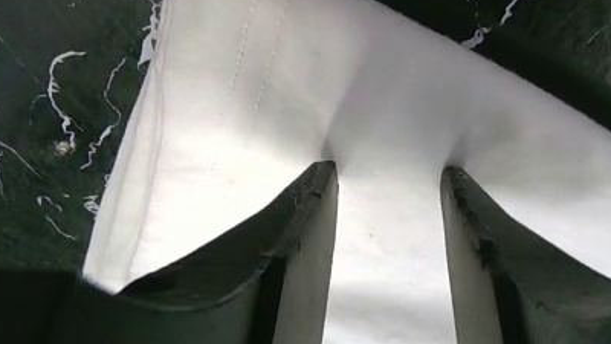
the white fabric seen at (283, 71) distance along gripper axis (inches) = 0.3
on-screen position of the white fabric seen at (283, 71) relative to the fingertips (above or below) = above
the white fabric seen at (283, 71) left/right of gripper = left
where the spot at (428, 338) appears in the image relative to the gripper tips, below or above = below
